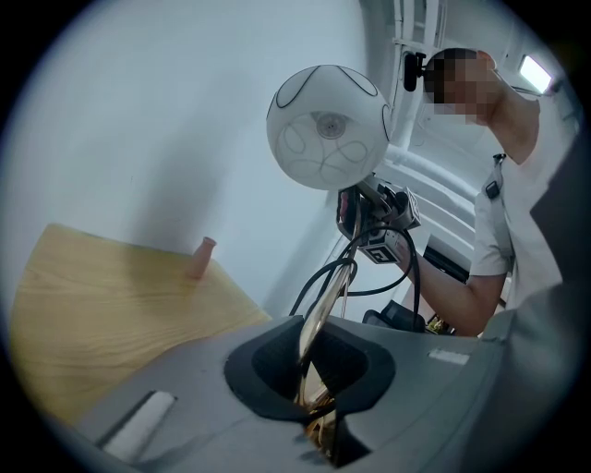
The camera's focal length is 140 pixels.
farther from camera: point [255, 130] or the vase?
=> Point [255, 130] lies farther out.
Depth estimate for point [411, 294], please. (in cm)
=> 105.1 centimeters or so.
